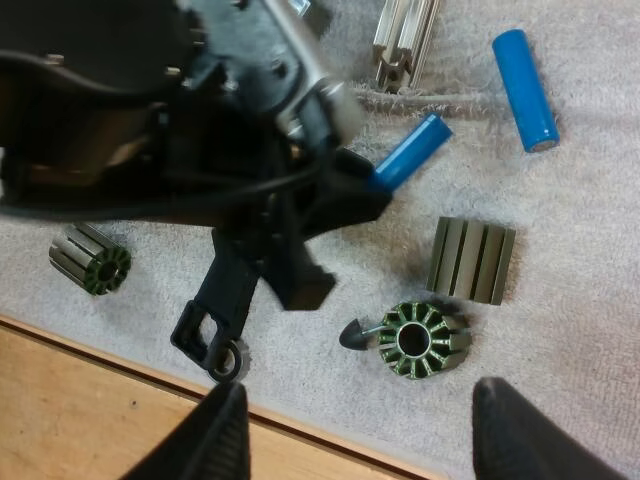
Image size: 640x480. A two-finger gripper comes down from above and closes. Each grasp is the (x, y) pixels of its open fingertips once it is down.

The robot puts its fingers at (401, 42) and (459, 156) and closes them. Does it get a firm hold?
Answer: No

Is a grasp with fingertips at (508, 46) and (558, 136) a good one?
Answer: No

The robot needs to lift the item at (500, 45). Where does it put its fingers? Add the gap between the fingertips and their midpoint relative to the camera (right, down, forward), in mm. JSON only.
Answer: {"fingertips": [[489, 108], [564, 78]], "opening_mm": 40, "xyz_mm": [106, -84, 329]}

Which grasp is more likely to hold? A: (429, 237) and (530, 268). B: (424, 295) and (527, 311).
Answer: A

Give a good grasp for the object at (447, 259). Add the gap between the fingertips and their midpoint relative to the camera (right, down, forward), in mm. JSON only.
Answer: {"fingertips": [[423, 252], [533, 272]], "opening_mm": 60, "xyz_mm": [80, 7, 330]}

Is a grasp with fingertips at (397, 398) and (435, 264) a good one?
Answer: Yes

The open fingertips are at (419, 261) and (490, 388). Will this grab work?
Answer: No

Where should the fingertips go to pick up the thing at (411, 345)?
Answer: [[374, 326], [496, 348]]

